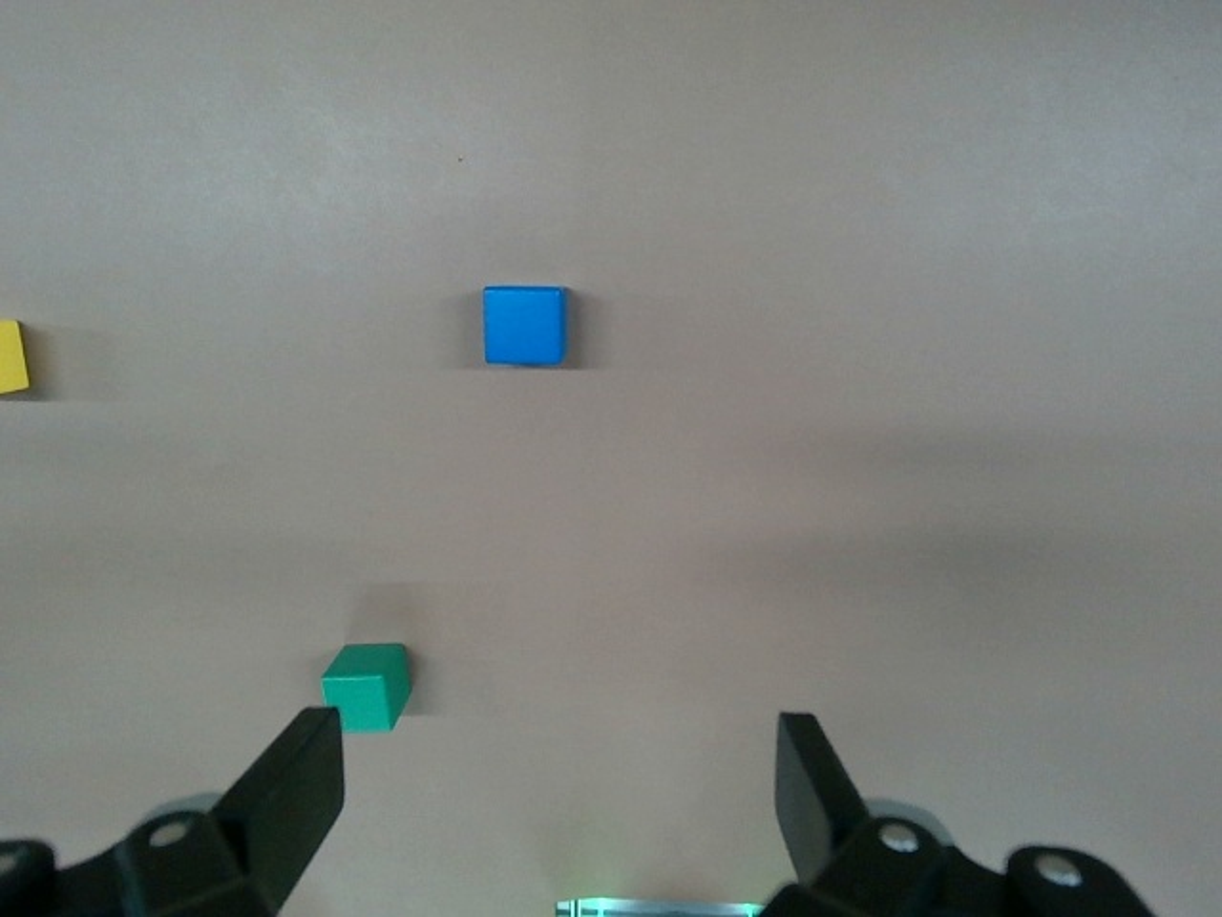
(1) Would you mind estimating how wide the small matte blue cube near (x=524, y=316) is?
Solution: Maybe 2.0 in.
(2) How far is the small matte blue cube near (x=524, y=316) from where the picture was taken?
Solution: Somewhere near 18.9 in.
